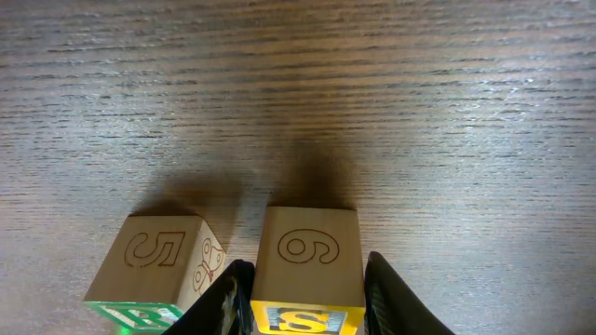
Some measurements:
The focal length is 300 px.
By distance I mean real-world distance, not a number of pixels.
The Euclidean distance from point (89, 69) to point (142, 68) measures 1.2 cm.
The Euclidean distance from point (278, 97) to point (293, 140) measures 1.3 cm.
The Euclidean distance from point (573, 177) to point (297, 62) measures 7.7 cm.
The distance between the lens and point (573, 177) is 7.8 cm.
